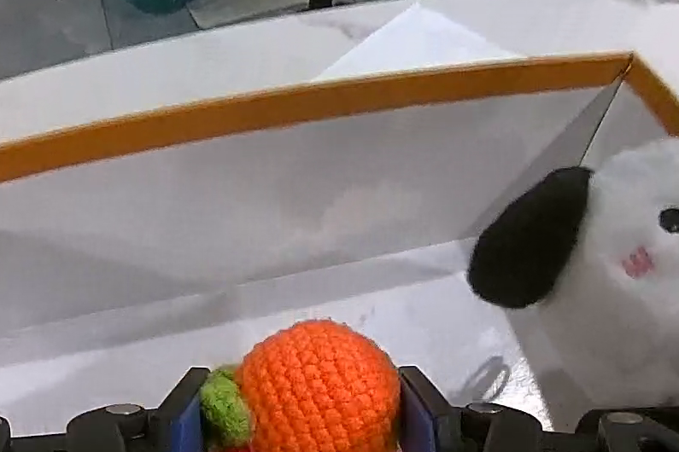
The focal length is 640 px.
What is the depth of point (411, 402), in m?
0.123
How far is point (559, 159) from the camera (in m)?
0.273
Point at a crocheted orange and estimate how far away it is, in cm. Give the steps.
Pixel: (319, 389)
Edge pixels: (253, 424), (399, 390)
Size in pixels = sqrt((399 - 253)^2 + (424 - 390)^2) = 150 px
Actual size: about 3.0 cm
Distance = focal length * actual size / size in pixels = 640 * 3.0 / 150 = 12.8 cm
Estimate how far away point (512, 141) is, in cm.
25.3
